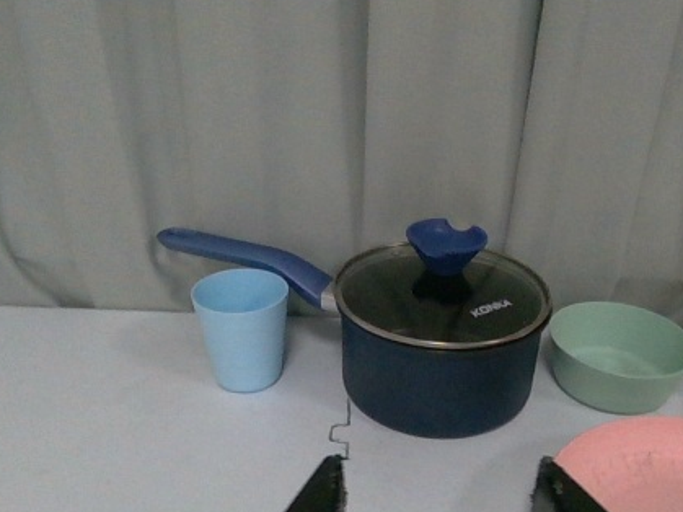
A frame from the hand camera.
Q1. A sideways reach starts at the lid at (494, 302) and ends at the light blue cup. Which image direction is that, left or right?
A1. Left.

Q2. Counting pixel columns from the left edge, does the lid come after the middle column?
A2. Yes.

